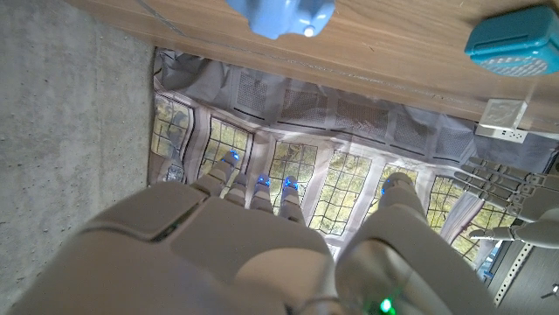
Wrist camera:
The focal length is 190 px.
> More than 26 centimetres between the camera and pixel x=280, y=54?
yep
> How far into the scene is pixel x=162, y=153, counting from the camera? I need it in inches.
30.1 inches
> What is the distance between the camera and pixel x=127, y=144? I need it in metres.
0.674 metres
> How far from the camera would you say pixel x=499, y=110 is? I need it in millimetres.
416 millimetres
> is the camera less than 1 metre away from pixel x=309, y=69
yep
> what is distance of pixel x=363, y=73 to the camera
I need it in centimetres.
44.8 centimetres
